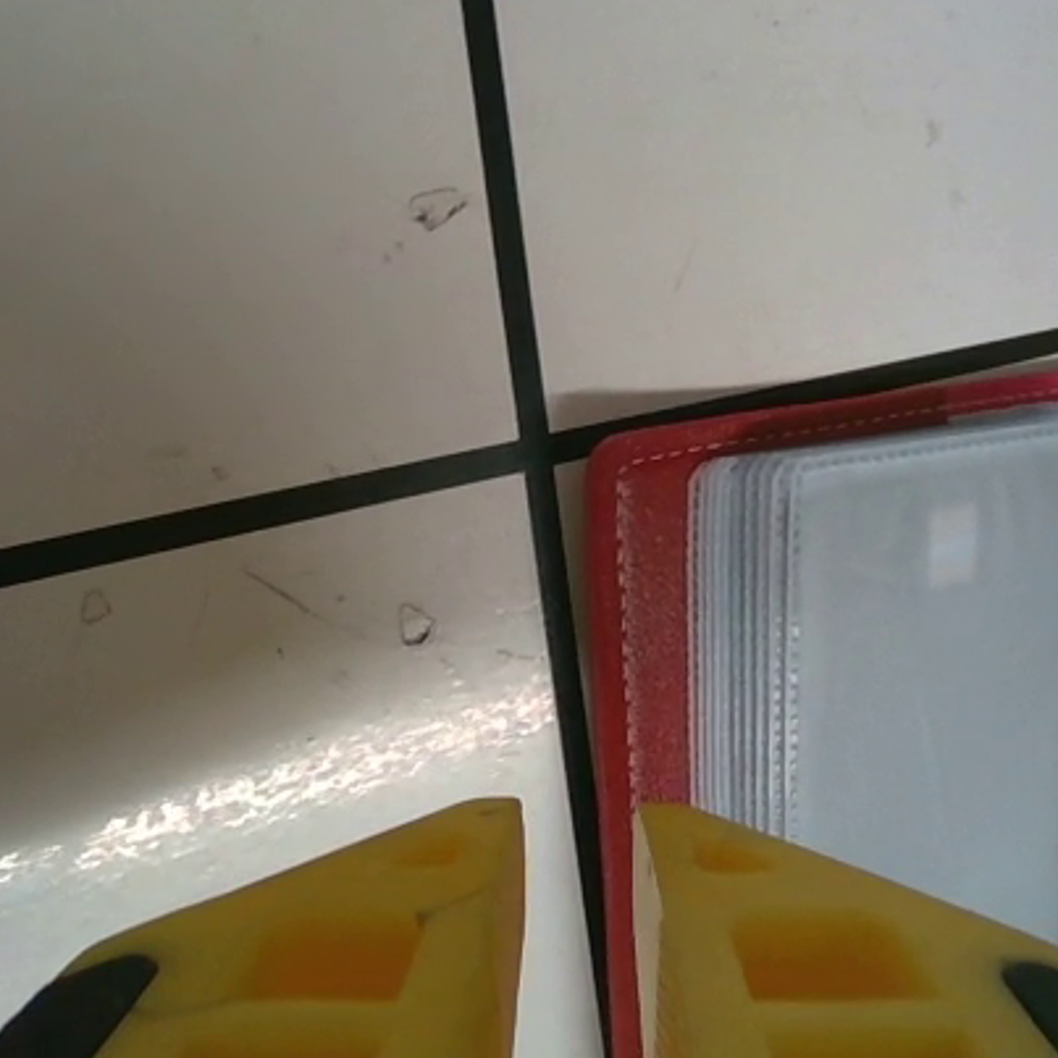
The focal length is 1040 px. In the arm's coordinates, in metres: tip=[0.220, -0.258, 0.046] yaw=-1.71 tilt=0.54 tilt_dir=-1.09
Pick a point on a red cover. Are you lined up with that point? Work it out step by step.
Red cover: pixel (641, 468)
Going straight down, the gripper lands at: (443, 710)
Error right in the image ~ 0.023 m
Error up in the image ~ 0.029 m
Image right, in the arm's axes = (cos(yaw), sin(yaw)) = (cos(-1.71), sin(-1.71)) = (-0.139, -0.990)
Image up, in the arm's axes = (-sin(yaw), cos(yaw)) = (0.990, -0.139)
Move = error right * image right + error up * image up = 0.023 * (-0.139, -0.990) + 0.029 * (0.990, -0.139) = (0.026, -0.027) m
Target = tip + move = (0.220, -0.258) + (0.026, -0.027) = (0.246, -0.285) m
Length of the move = sqrt(0.026**2 + (-0.027)**2) = 0.037 m
Lined up (within 0.02 m)? 0.037 >= 0.02, so no
